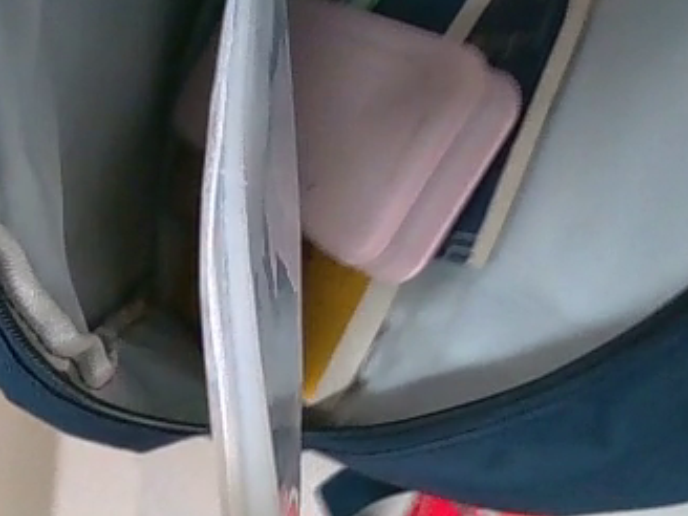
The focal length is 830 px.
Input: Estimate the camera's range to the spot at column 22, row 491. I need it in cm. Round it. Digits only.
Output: 81
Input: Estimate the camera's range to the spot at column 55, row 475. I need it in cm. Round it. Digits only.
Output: 78
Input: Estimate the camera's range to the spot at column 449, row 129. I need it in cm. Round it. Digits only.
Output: 30
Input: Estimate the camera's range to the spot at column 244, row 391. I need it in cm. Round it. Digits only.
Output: 8
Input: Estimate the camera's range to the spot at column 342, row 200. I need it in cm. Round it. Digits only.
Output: 31
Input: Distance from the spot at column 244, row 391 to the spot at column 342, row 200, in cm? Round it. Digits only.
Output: 24
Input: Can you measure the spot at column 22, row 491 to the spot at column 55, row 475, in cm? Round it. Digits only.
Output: 6
